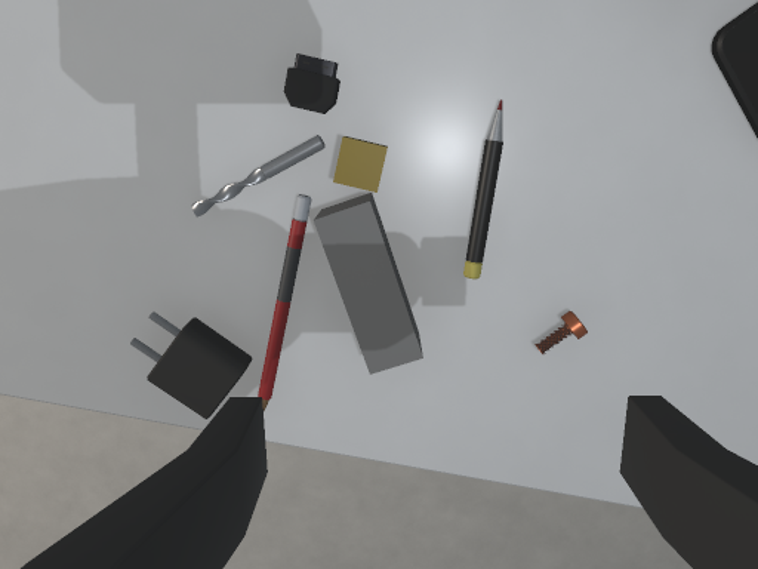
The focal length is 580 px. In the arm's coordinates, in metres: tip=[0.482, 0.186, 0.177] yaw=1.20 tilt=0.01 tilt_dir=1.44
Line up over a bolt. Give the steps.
Bolt: at (563, 332)
Where the gripper would land: (406, 241)
Gap right in the image ≈ 0.083 m
Gap up in the image ≈ -0.049 m
Image right, in the arm's axes = (cos(yaw), sin(yaw)) = (cos(1.20), sin(1.20)) = (0.362, 0.932)
Image up, in the arm's axes = (-sin(yaw), cos(yaw)) = (-0.932, 0.362)
Move = gap right × image right + gap up × image up = 0.083 × (0.362, 0.932) + (-0.049) × (-0.932, 0.362) = (0.076, 0.060) m
Target = tip + move = (0.482, 0.186) + (0.076, 0.060) = (0.558, 0.246) m
Length of the move = √(0.076² + 0.060²) = 0.097 m
Lined up already (within 0.02 m)? 0.097 ≥ 0.02, so no
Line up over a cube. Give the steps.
Cube: at (360, 163)
Where the gripper would land: (406, 241)
Gap right in the image ≈ -0.023 m
Gap up in the image ≈ 0.043 m
Image right, in the arm's axes = (cos(yaw), sin(yaw)) = (cos(1.20), sin(1.20)) = (0.362, 0.932)
Image up, in the arm's axes = (-sin(yaw), cos(yaw)) = (-0.932, 0.362)
Move = gap right × image right + gap up × image up = -0.023 × (0.362, 0.932) + 0.043 × (-0.932, 0.362) = (-0.048, -0.006) m
Target = tip + move = (0.482, 0.186) + (-0.048, -0.006) = (0.434, 0.180) m
Length of the move = √((-0.048)² + (-0.006)²) = 0.048 m
Lined up already (within 0.02 m)? 0.048 ≥ 0.02, so no
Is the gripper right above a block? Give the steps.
Block: at (369, 283)
Where the gripper would land: (406, 241)
Gap right in the image ≈ -0.020 m
Gap up in the image ≈ -0.013 m
Image right, in the arm's axes = (cos(yaw), sin(yaw)) = (cos(1.20), sin(1.20)) = (0.362, 0.932)
Image up, in the arm's axes = (-sin(yaw), cos(yaw)) = (-0.932, 0.362)
Move = gap right × image right + gap up × image up = -0.020 × (0.362, 0.932) + (-0.013) × (-0.932, 0.362) = (0.005, -0.023) m
Target = tip + move = (0.482, 0.186) + (0.005, -0.023) = (0.487, 0.163) m
Length of the move = √(0.005² + (-0.023)²) = 0.024 m
Lined up (within 0.02 m)? 0.024 ≥ 0.02, so no
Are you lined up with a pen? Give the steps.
Pen: at (484, 197)
Where the gripper would land: (406, 241)
Gap right in the image ≈ 0.039 m
Gap up in the image ≈ 0.024 m
Image right, in the arm's axes = (cos(yaw), sin(yaw)) = (cos(1.20), sin(1.20)) = (0.362, 0.932)
Image up, in the arm's axes = (-sin(yaw), cos(yaw)) = (-0.932, 0.362)
Move = gap right × image right + gap up × image up = 0.039 × (0.362, 0.932) + 0.024 × (-0.932, 0.362) = (-0.008, 0.045) m
Target = tip + move = (0.482, 0.186) + (-0.008, 0.045) = (0.474, 0.231) m
Length of the move = √((-0.008)² + 0.045²) = 0.046 m
Lined up (within 0.02 m)? 0.046 ≥ 0.02, so no
